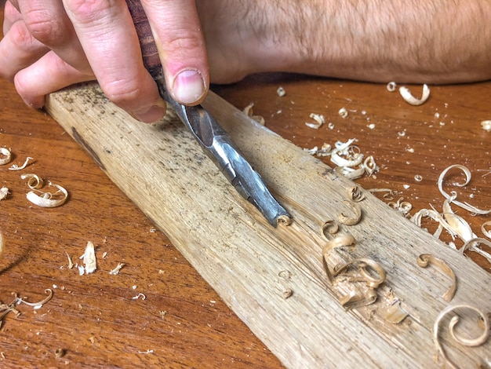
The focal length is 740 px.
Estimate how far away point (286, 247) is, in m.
0.332
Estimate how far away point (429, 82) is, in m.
0.441
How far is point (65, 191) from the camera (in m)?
0.376
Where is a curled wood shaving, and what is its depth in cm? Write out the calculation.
Location: (364, 272)
Edge pixels: (336, 265), (386, 276)
Apparent size = √((386 − 336)² + (276 − 265)²) = 51 px
Real size ≈ 2.2 cm
Distance from the camera = focal length × real size / apparent size = 740 × 2.2 / 51 = 31.9 cm
